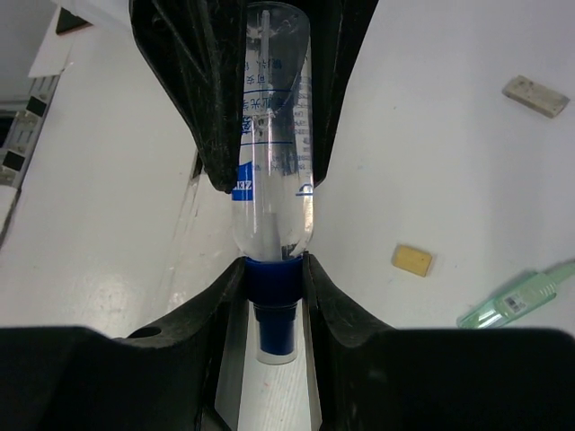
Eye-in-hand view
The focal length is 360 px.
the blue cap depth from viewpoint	5 inches.
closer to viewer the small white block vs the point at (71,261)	The small white block.
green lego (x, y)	Green lego not visible.
